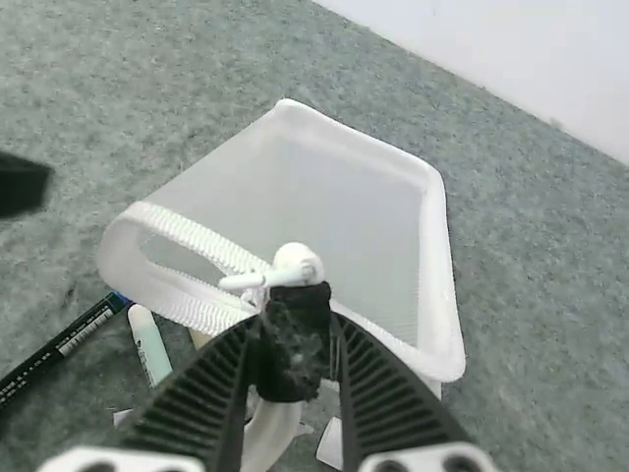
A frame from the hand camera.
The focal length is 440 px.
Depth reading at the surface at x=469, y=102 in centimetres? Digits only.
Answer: 37.4
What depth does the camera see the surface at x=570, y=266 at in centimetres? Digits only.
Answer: 29.6
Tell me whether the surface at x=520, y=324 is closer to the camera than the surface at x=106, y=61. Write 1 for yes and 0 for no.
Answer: 1
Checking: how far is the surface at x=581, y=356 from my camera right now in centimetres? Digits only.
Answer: 26.1
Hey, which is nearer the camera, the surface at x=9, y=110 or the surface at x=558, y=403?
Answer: surface at x=558, y=403
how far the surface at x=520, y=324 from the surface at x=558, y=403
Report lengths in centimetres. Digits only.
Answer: 4.6
